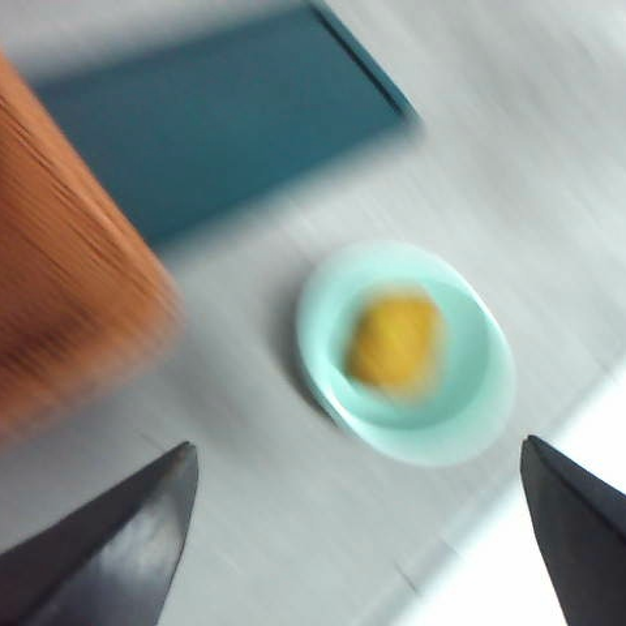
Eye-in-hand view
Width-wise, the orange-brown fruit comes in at 5 centimeters.
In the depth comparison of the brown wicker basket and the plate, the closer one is the brown wicker basket.
